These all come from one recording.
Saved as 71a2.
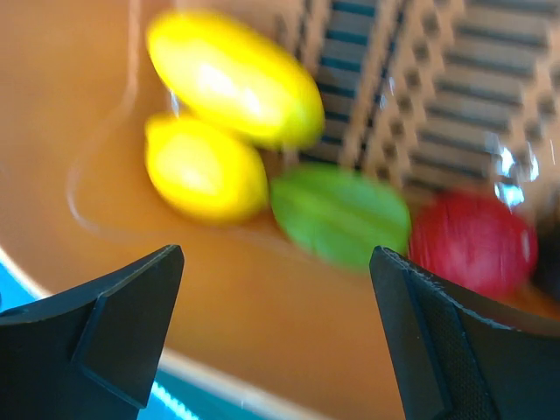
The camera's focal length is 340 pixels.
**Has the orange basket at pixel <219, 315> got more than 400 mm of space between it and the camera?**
No.

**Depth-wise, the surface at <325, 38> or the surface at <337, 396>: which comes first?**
The surface at <337, 396>.

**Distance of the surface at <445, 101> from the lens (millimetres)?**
Around 212 mm.

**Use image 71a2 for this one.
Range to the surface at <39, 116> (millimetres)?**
Around 189 mm.

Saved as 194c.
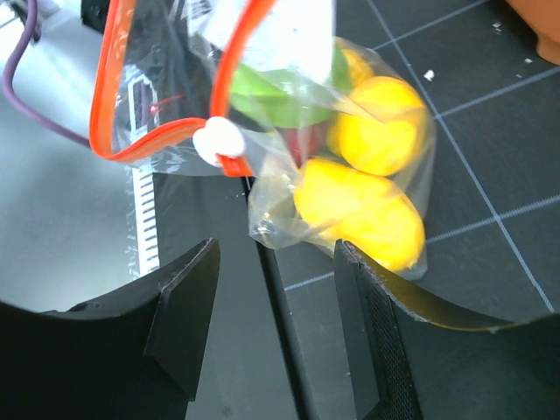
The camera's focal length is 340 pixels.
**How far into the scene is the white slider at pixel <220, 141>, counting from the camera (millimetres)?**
Around 164 mm.

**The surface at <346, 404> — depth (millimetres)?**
Around 250 mm.

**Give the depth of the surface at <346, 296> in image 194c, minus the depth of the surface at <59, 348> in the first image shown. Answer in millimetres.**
61 mm.

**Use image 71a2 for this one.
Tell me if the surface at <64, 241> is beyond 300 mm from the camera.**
No.

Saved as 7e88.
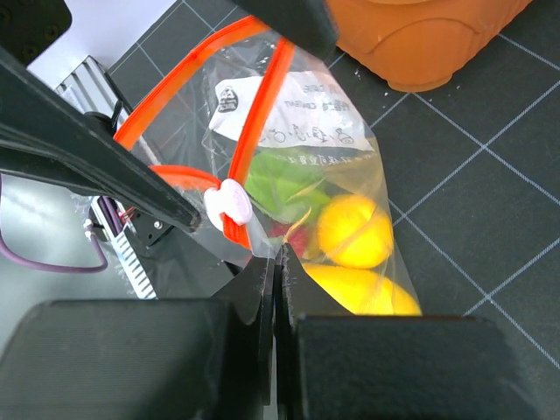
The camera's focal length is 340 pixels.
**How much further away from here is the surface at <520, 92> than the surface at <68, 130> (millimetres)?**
Around 275 mm.

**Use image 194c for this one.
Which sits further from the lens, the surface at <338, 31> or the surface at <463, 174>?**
The surface at <338, 31>.

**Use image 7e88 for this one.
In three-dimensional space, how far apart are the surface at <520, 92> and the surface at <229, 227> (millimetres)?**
Around 382 mm.

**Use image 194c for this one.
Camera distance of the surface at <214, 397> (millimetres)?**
Around 280 mm.

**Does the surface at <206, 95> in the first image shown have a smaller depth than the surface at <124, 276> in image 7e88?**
Yes.

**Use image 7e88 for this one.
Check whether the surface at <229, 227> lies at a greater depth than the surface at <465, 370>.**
Yes.

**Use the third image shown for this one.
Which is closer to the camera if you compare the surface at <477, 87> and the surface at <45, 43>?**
The surface at <45, 43>.

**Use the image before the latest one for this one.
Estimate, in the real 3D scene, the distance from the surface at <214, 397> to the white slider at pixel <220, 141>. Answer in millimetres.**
Around 222 mm.

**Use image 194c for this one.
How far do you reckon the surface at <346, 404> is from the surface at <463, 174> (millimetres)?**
Around 203 mm.

